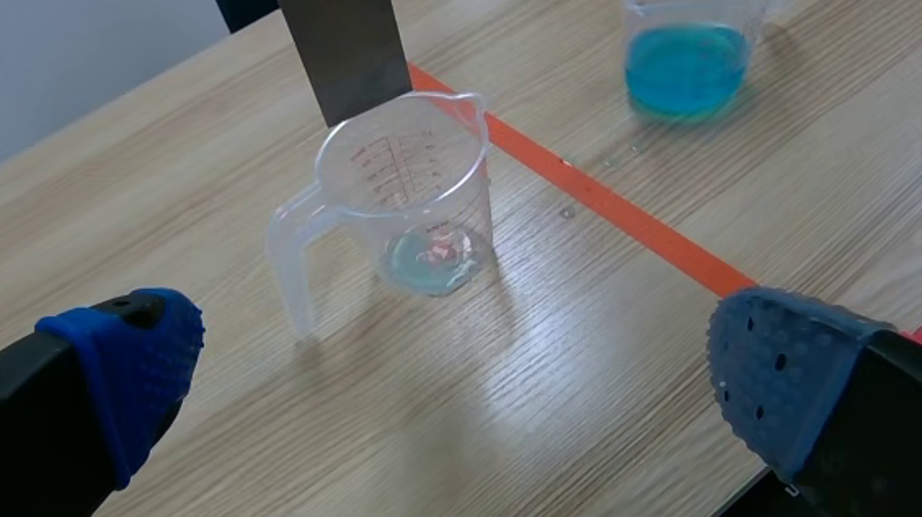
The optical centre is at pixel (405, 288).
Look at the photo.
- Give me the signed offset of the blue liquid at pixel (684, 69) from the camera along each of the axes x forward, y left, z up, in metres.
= (0.403, -0.177, 0.140)
